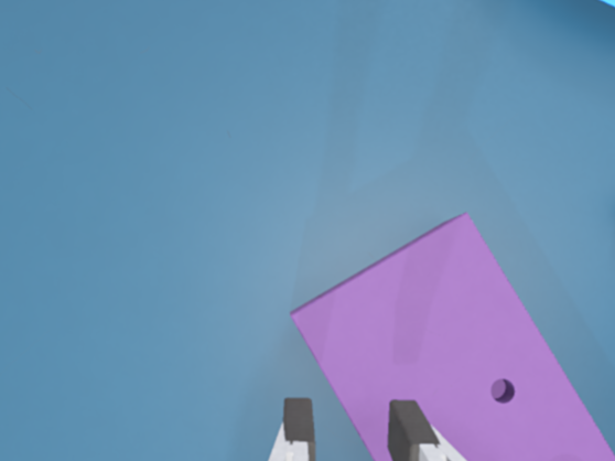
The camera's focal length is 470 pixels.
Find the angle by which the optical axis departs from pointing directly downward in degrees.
7

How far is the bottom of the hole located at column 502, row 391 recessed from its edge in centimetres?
0.7

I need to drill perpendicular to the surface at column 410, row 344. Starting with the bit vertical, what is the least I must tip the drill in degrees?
0

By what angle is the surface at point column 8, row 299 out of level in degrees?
0

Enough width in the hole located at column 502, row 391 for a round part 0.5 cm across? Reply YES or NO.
YES

